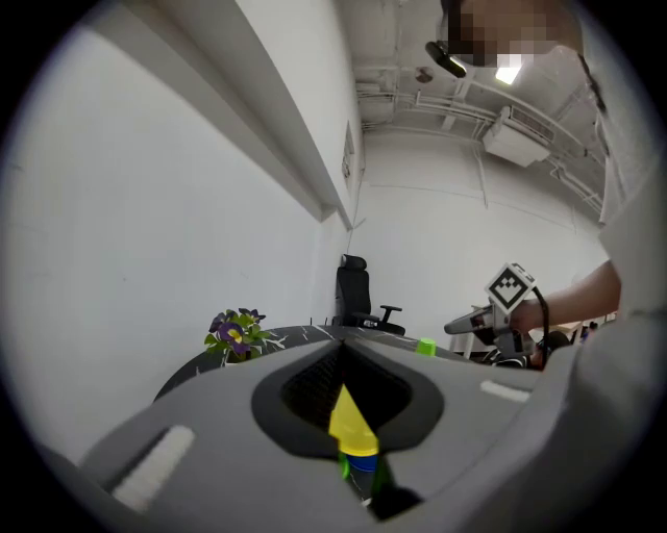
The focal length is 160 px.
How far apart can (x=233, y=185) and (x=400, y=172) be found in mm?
2067

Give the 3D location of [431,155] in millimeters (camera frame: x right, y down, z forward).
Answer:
(1352, -1518, 1728)

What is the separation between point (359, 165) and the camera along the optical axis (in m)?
1.727

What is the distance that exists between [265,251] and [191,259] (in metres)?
0.313

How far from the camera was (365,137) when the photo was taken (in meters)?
1.909

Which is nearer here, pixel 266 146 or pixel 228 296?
pixel 228 296

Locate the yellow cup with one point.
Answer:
[348,422]

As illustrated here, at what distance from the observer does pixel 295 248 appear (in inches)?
34.31

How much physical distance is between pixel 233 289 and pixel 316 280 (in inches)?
29.99

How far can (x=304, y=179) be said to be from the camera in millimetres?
844

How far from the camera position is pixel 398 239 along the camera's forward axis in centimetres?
176.5

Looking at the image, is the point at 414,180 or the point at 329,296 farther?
the point at 414,180

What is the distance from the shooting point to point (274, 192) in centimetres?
61.3

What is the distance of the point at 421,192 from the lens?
174.1cm

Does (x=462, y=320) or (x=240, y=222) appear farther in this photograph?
(x=240, y=222)

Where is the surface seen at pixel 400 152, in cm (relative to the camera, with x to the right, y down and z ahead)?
(90.6, -154.9, 181.3)

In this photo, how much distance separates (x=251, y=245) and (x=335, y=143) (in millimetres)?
767

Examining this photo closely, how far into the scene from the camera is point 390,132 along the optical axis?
1834 millimetres
